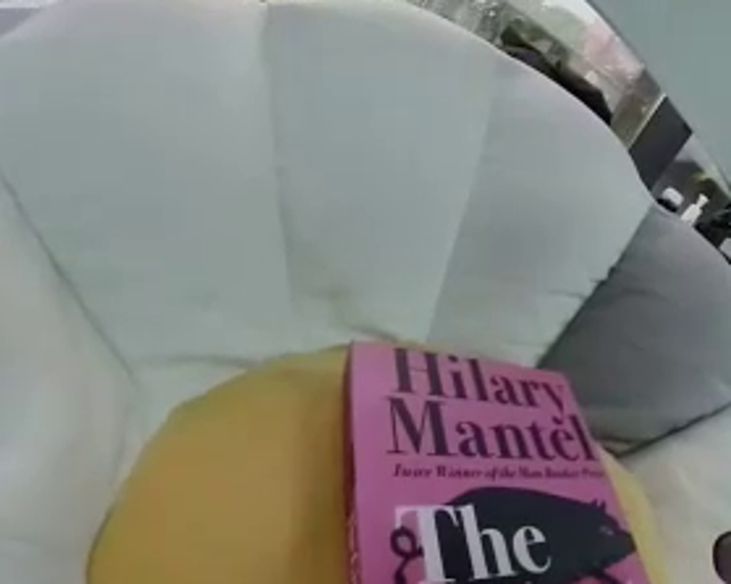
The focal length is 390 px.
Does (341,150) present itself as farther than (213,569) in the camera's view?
Yes

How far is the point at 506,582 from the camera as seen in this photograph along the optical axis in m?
0.136

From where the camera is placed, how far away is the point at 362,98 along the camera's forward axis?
0.365 meters

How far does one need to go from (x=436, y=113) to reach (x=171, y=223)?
0.250 m

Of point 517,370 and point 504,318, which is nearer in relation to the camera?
point 517,370

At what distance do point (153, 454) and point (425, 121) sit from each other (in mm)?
344

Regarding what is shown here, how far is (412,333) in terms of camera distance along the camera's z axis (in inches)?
15.13

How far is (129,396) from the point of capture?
0.756 feet

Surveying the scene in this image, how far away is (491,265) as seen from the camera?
15.24 inches

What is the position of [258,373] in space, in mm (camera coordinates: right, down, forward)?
(-77, 54, 286)

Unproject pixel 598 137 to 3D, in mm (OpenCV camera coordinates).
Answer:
(255, -199, 425)

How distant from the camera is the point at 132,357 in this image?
9.87 inches

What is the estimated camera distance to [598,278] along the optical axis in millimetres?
383

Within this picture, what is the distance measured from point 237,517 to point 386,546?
0.081 meters

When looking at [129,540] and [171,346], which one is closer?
[129,540]

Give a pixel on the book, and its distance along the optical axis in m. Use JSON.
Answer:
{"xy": [475, 467], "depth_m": 0.187}

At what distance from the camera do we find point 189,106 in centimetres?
29.6

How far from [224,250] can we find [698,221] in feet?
6.104
